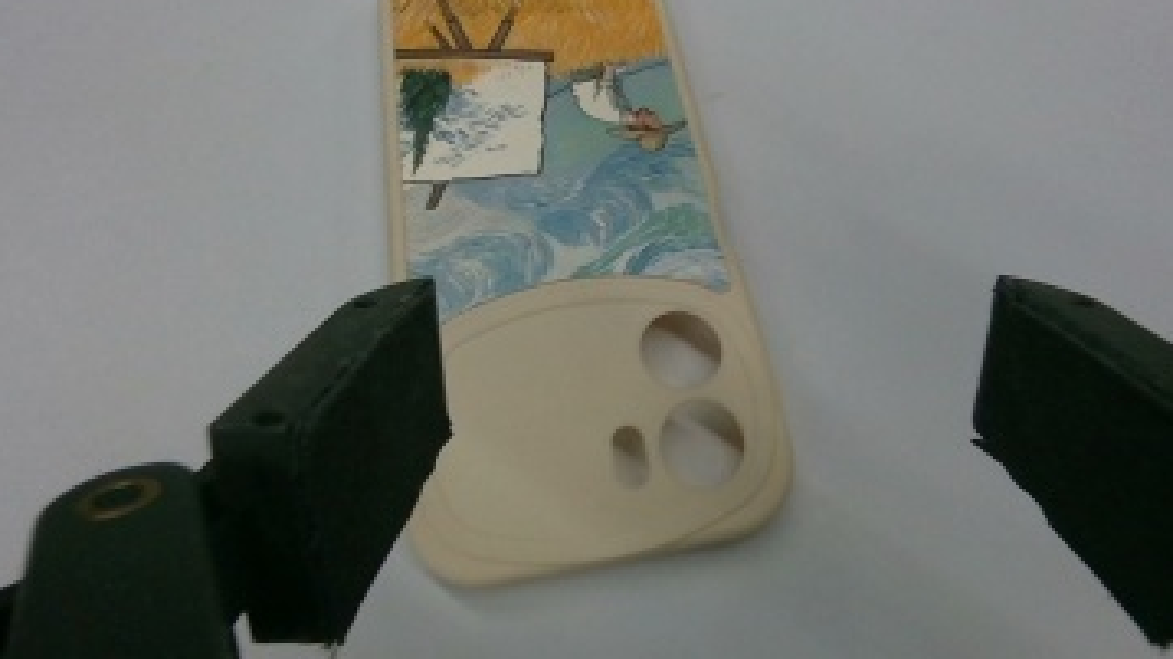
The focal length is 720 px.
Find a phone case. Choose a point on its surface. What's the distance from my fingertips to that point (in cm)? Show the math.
Where the fingertips would meet: at (707, 313), depth ≈ 11.2 cm
Phone case: at (581, 286), depth ≈ 16.6 cm
Forward = object depth - fingertip depth = 16.6 - 11.2 = 5.4 cm
Right of the fingertips ≈ -2.5 cm
Down from the fingertips ≈ -0.3 cm
Straight-line distance = √(forward² + right² + down²) = √(5.4² + (-2.5)² + (-0.3)²) = 6.0 cm
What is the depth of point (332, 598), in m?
0.067
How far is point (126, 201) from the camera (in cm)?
17.6
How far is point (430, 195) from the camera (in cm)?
17.3
